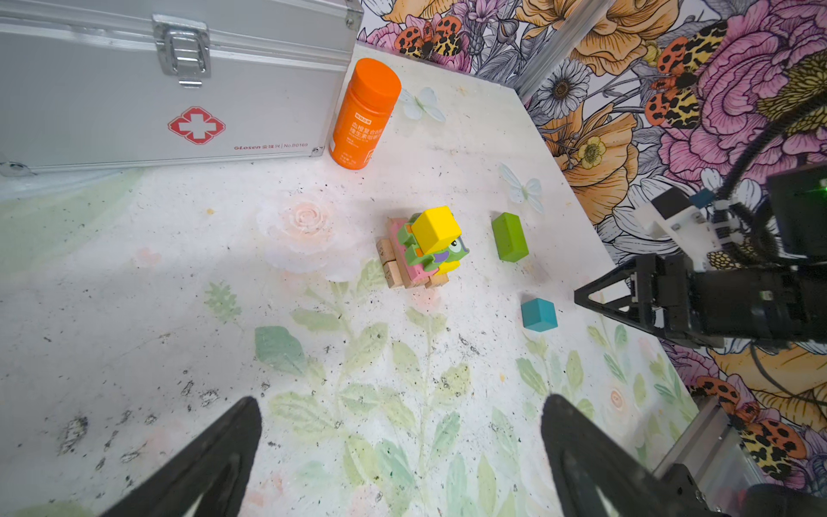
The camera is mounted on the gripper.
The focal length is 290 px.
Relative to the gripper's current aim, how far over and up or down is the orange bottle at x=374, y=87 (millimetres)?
Left 24mm, up 92mm
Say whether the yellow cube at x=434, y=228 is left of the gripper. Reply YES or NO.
NO
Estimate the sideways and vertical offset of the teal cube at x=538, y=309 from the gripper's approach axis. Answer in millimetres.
Right 178mm, down 145mm
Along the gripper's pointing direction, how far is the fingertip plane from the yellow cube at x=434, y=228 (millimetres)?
180mm
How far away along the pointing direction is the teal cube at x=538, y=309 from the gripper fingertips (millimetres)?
238mm
